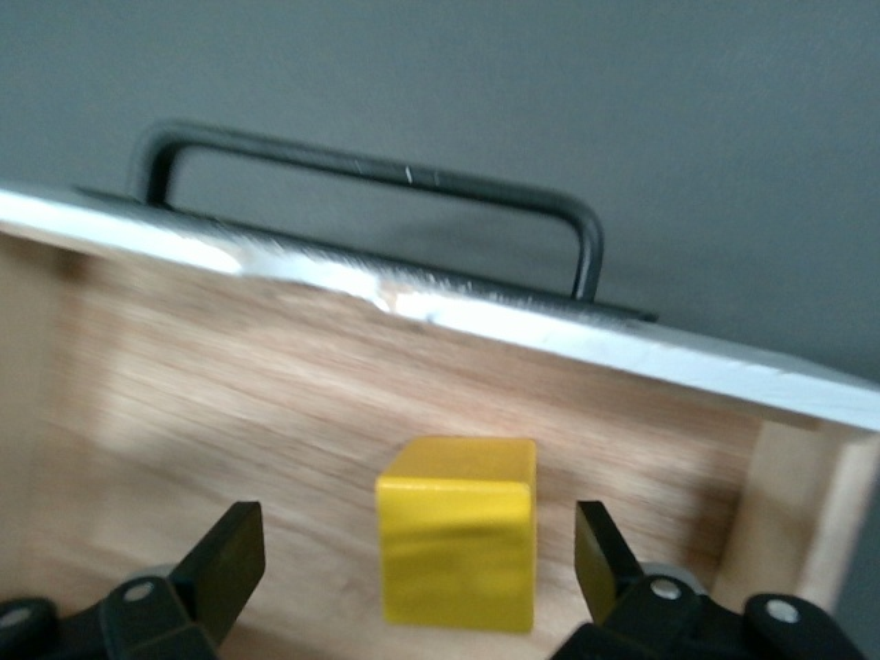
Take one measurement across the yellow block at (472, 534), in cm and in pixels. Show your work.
Real size ≈ 4.6 cm
Edge pixels: (380, 534), (536, 534)
Size in the image = 536 − 380 = 156 px
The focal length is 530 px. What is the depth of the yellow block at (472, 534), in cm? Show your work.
Distance from the camera = focal length × real size ÷ size in the image = 530 × 4.6 ÷ 156 = 15.6 cm
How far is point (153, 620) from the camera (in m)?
0.097
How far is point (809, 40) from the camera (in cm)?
27.0
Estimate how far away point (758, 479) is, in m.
0.185
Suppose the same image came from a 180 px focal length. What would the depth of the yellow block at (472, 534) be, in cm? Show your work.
Distance from the camera = focal length × real size ÷ size in the image = 180 × 4.6 ÷ 156 = 5.3 cm
